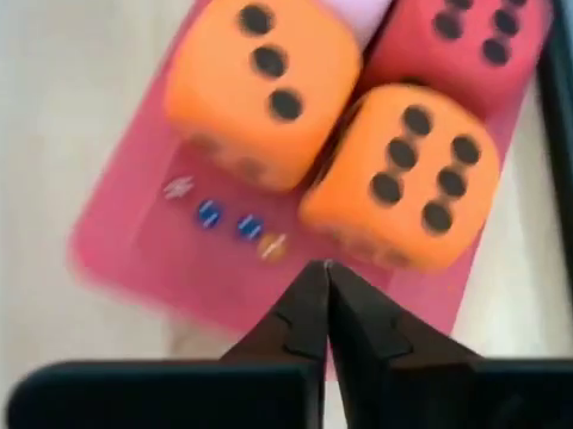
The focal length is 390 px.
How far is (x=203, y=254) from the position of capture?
0.242 metres

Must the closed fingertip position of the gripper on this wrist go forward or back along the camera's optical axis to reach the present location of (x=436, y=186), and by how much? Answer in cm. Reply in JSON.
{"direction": "forward", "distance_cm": 7.6}

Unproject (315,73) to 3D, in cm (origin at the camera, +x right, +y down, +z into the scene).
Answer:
(1.4, -6.7, 18.2)

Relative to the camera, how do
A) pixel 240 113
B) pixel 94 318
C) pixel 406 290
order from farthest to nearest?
pixel 406 290 → pixel 94 318 → pixel 240 113

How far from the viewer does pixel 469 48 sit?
0.197m

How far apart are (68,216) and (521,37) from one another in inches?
10.82

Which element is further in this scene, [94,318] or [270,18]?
[94,318]

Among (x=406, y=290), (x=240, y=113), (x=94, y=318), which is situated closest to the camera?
(x=240, y=113)

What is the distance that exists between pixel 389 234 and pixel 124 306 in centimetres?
15.9

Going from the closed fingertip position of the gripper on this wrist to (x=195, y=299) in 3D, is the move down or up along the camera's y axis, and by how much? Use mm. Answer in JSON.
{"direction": "down", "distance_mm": 34}

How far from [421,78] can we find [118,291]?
0.208 m

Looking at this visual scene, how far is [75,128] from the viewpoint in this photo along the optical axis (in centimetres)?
23.8

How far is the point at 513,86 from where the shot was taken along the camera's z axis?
0.202 meters

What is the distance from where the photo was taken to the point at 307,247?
0.253 m

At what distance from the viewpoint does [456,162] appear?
18.9 centimetres

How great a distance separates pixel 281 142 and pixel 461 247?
103 mm

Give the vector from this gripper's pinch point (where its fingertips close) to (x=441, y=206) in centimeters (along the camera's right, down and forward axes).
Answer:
(6.2, -2.2, 7.7)

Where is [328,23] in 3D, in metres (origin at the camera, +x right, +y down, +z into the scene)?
(0.021, -0.092, 0.186)

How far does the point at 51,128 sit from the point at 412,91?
210mm

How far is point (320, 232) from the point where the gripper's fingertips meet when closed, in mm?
146

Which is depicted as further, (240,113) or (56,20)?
(56,20)

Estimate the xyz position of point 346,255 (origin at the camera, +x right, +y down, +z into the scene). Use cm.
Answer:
(4.0, 2.7, 25.5)

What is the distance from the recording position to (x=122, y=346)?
0.228 meters

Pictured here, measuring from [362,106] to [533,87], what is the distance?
187mm

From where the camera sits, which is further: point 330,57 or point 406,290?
point 406,290

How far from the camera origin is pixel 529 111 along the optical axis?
294 millimetres

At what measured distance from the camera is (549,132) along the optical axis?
0.290 metres
